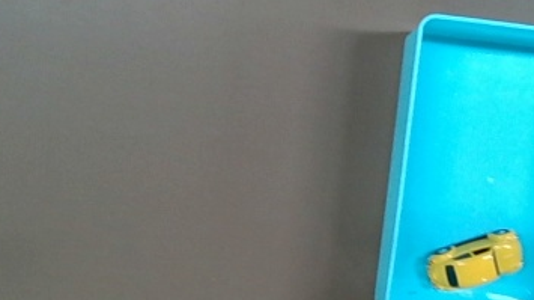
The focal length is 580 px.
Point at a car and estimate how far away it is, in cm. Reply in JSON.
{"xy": [473, 260], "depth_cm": 62.3}
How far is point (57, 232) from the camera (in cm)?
60.8
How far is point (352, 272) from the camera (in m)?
0.648
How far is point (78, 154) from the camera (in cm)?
59.5
